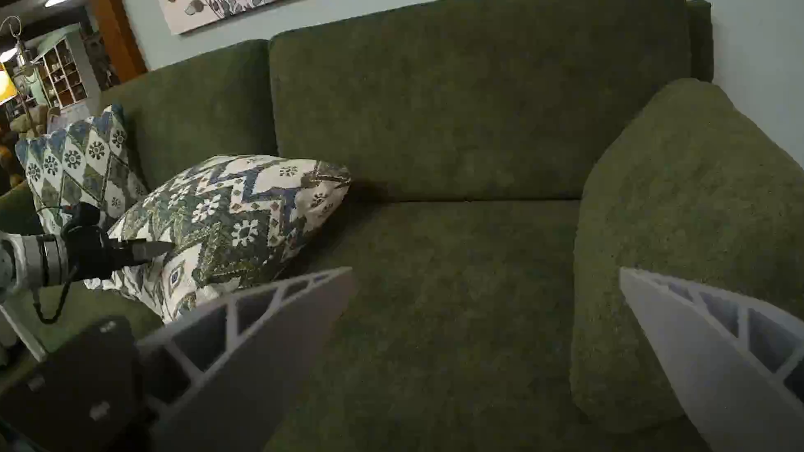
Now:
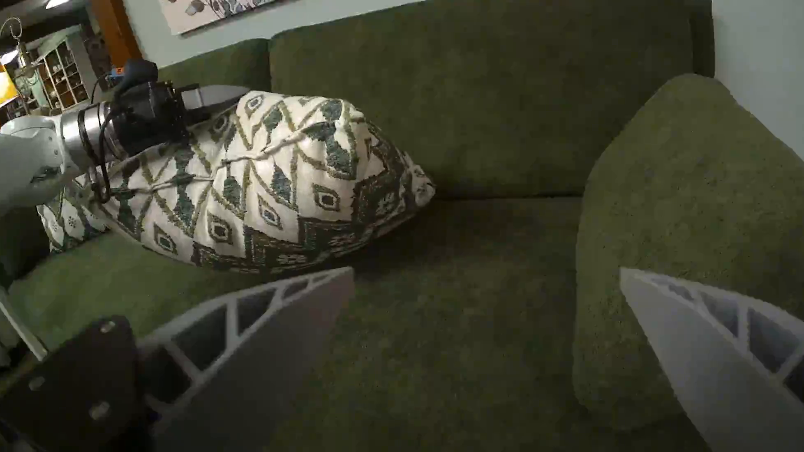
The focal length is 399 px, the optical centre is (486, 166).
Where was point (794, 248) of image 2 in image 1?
[791, 254]
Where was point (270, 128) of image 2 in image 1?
moved
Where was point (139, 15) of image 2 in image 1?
[139, 14]
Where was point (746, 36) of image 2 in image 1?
[744, 40]
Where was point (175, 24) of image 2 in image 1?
[174, 24]
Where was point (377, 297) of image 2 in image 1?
[375, 299]
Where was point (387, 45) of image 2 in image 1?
[386, 47]
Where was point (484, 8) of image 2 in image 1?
[483, 11]
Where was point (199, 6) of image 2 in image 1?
[199, 6]
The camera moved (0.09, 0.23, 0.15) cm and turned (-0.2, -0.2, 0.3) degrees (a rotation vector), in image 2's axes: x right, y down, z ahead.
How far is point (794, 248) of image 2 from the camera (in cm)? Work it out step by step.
Match in image 1: (791, 254)
Lens distortion: too large to triangulate
Depth by eye ~ 26.2 cm
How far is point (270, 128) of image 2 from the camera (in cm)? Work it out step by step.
Match in image 1: it moved, so can't triangulate
Depth by eye ~ 47.2 cm
